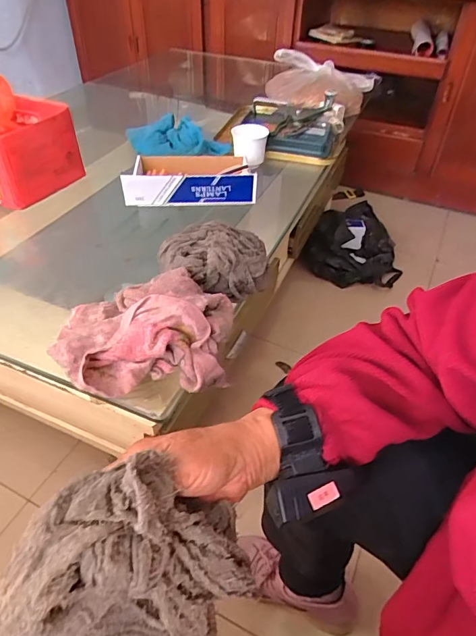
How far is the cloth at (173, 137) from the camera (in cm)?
90.5
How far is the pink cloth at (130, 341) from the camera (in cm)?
49.7
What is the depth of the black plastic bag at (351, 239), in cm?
139.4
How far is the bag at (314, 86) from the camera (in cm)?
115.1
